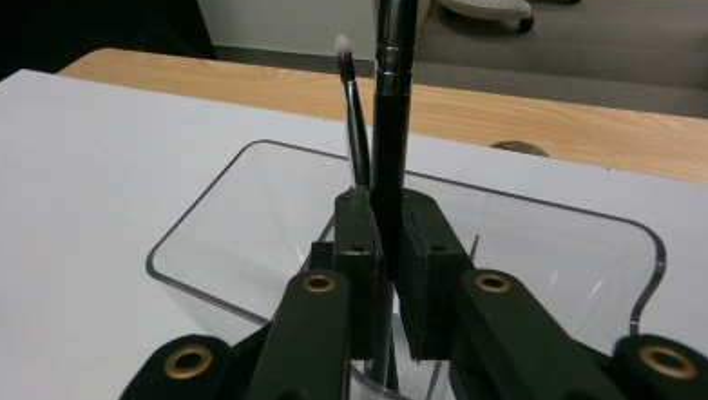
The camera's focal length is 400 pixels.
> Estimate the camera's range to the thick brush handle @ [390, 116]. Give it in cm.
8.4 centimetres
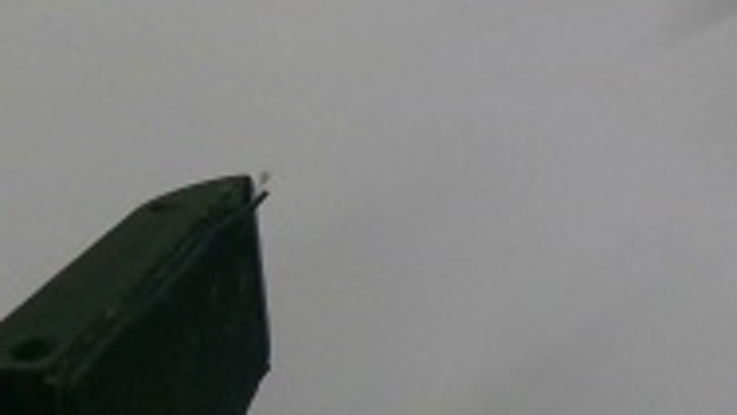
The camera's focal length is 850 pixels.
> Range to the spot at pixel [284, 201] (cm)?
25.2 centimetres
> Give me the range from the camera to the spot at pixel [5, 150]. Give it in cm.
27.5 centimetres
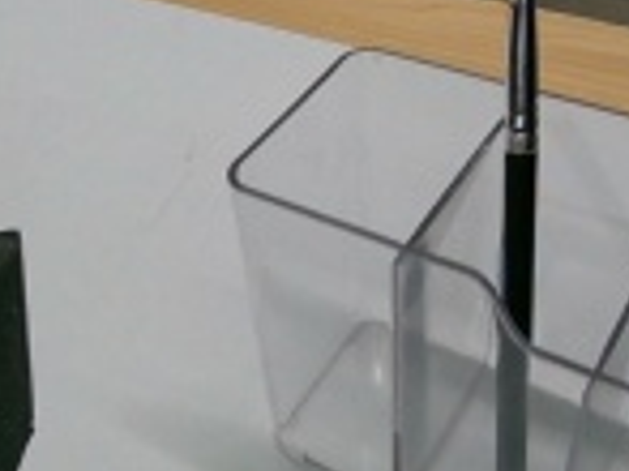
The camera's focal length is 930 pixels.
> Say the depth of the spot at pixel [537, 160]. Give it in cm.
21.5 centimetres
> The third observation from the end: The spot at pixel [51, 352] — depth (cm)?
20.6 centimetres
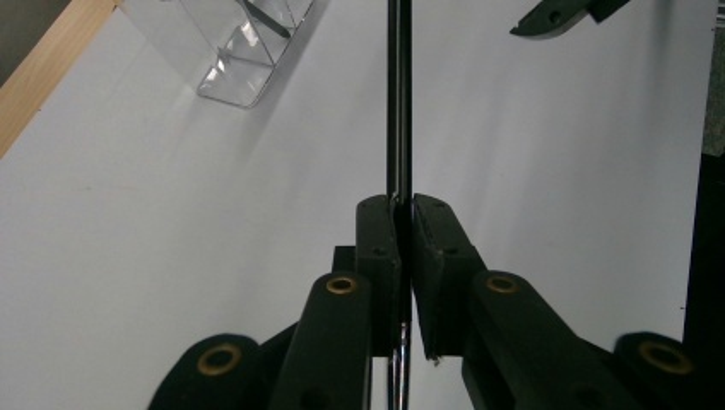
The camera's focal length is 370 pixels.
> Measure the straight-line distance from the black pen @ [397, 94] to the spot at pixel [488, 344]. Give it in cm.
6.0 centimetres
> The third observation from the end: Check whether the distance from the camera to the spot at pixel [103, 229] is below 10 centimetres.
Nope
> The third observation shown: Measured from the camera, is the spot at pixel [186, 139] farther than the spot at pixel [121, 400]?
Yep
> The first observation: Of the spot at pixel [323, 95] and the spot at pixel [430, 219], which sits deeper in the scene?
The spot at pixel [323, 95]
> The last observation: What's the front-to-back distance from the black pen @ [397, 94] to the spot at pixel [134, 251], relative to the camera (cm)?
17.0 centimetres
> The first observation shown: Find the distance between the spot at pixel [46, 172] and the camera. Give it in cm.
31.3 centimetres
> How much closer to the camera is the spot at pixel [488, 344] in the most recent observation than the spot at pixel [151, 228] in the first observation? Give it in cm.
19.6 centimetres
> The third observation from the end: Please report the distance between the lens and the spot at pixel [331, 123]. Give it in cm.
27.2 centimetres
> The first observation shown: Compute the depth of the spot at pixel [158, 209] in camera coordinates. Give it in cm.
27.1 centimetres
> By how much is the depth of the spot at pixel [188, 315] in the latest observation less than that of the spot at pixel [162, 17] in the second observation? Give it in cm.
7.5 centimetres
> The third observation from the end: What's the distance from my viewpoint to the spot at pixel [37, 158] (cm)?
27.3 centimetres
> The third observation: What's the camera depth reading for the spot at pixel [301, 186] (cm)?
22.7 centimetres
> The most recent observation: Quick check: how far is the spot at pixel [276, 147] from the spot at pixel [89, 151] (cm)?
16.0 centimetres
